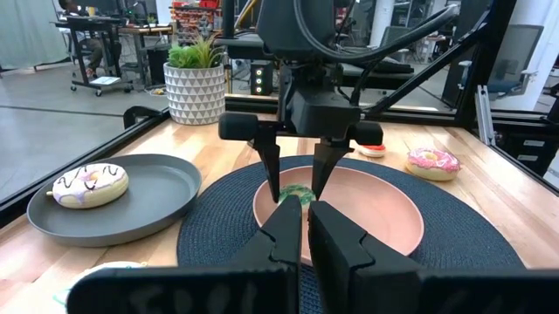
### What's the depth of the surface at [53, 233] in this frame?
11.5 inches

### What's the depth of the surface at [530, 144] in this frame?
29.9 inches

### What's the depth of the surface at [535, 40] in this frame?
127.8 inches

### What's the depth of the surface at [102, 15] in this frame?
148.8 inches

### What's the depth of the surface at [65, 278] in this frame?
11.0 inches

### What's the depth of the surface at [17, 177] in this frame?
80.7 inches

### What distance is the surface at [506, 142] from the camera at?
29.9 inches

